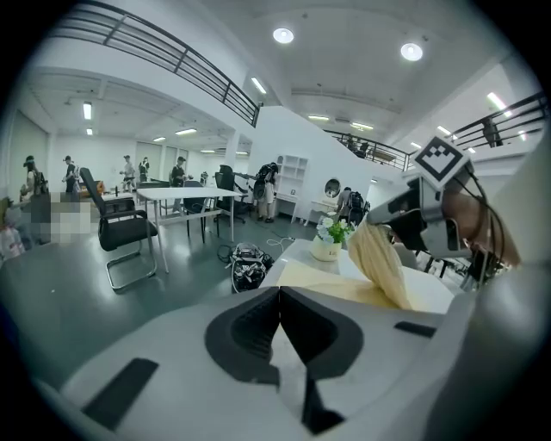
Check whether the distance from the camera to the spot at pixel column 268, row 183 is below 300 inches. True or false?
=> True
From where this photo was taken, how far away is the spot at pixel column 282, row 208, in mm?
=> Its depth is about 4299 millimetres.
